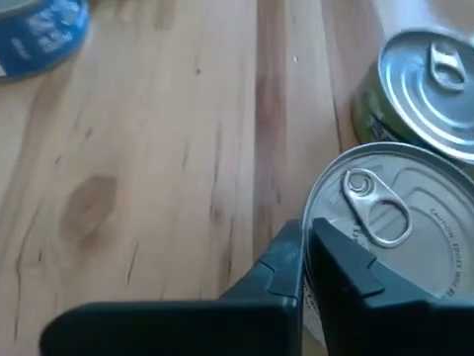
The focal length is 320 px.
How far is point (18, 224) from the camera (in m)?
0.11
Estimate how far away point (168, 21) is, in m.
0.16
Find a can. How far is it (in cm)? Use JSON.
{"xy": [396, 197], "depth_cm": 12.3}
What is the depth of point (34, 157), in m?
0.12
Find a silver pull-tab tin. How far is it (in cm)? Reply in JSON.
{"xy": [367, 193], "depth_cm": 12.2}
